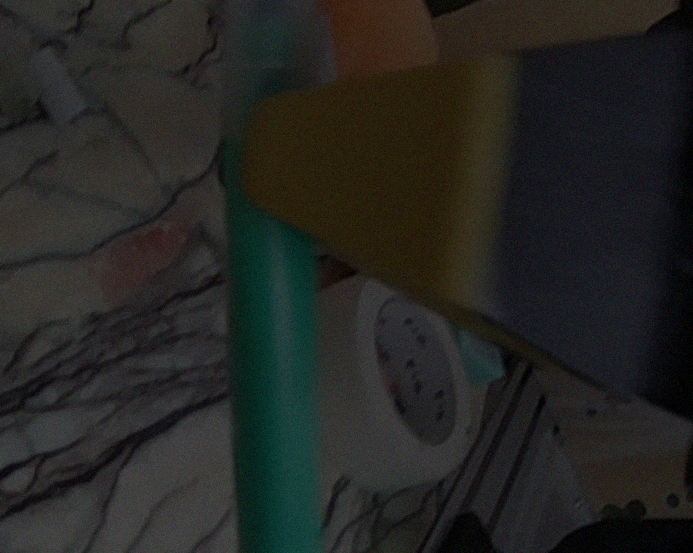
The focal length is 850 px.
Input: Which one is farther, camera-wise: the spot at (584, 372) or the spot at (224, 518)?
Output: The spot at (224, 518)
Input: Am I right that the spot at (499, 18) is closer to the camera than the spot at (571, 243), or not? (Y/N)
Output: N
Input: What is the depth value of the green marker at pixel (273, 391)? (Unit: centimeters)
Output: 13.1 cm
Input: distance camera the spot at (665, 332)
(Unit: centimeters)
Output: 12.3 cm
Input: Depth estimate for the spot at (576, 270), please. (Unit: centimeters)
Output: 11.5 cm
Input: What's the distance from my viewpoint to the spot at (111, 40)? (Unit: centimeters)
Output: 37.3 cm
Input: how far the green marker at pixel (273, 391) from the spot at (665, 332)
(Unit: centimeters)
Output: 6.2 cm
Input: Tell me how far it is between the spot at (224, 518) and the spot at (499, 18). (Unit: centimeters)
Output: 43.9 cm
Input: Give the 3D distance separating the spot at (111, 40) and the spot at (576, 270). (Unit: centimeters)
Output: 31.6 cm
